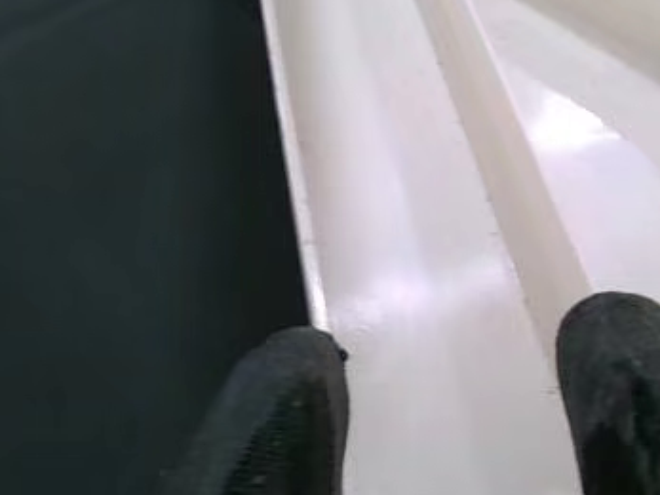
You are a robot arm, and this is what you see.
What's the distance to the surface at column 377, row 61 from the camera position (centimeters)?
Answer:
It's about 23.8 cm away.
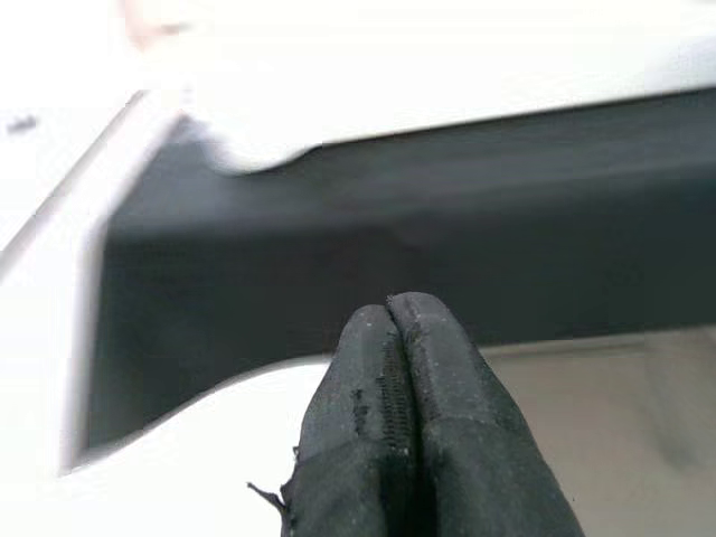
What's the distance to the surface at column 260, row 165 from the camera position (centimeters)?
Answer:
It's about 31.9 cm away.
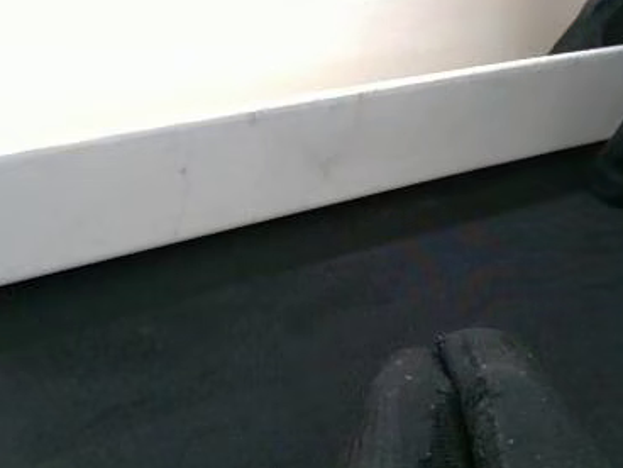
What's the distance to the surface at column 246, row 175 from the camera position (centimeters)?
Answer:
It's about 19.9 cm away.
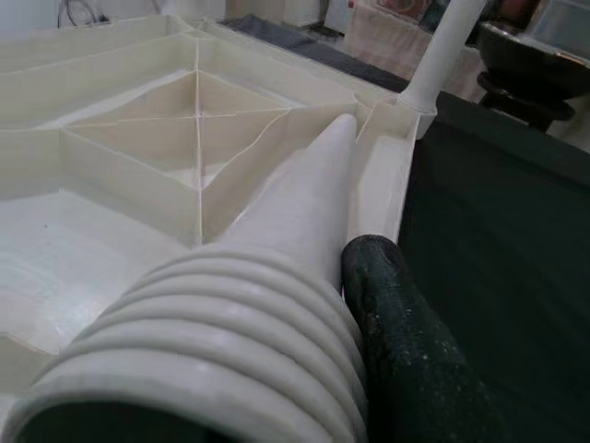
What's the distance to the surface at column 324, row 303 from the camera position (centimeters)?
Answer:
It's about 7.3 cm away.
